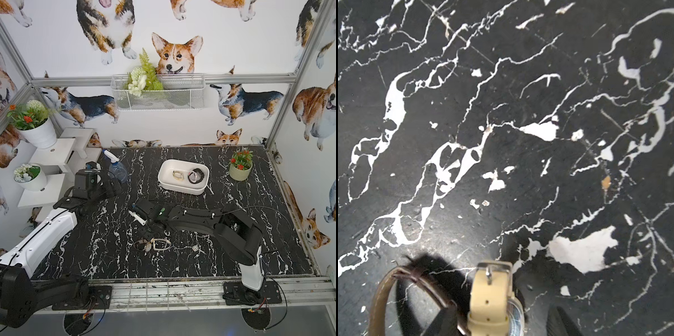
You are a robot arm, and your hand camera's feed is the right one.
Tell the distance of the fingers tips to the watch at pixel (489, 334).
9mm
